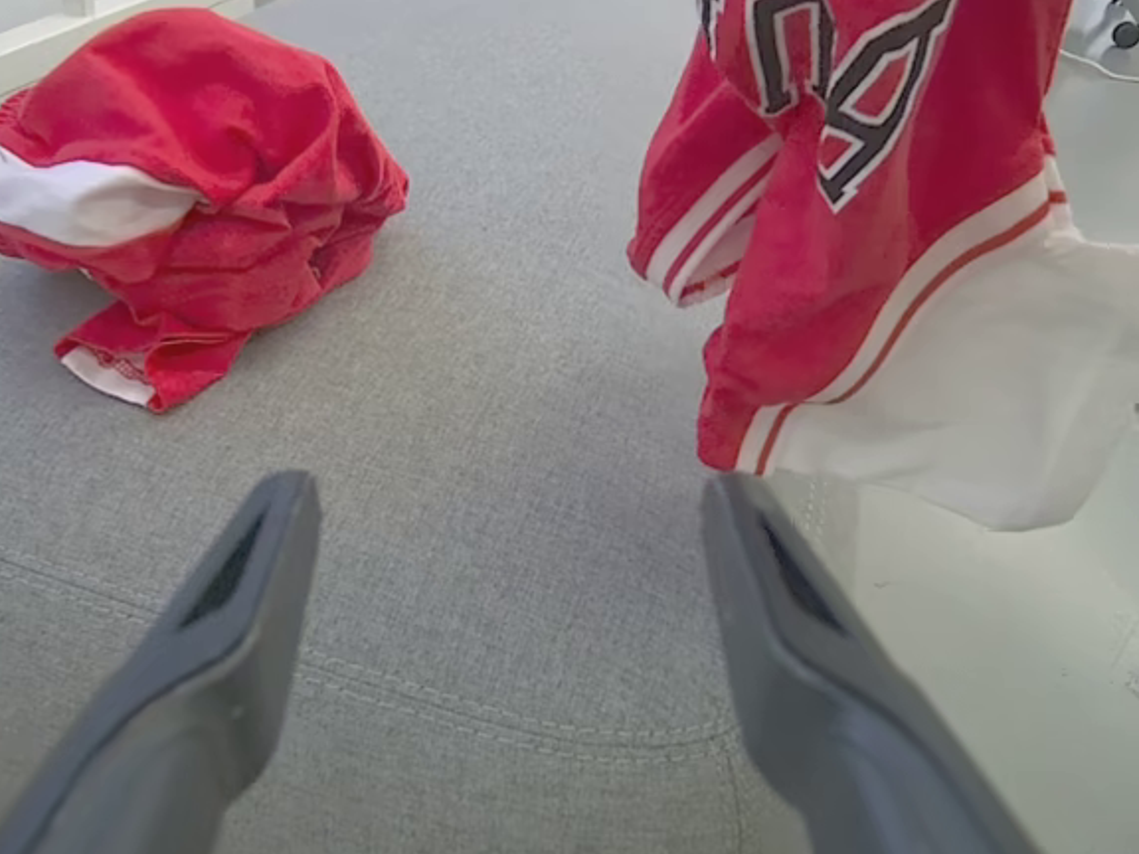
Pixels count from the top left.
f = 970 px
> Width across the red cloth at (226,188), please. (in mm) Tell me briefly.
For the red cloth at (226,188), the width is 112 mm.
> depth of the red cloth at (226,188)
(in mm) Tell me briefly.
The camera is separated from the red cloth at (226,188) by 328 mm.
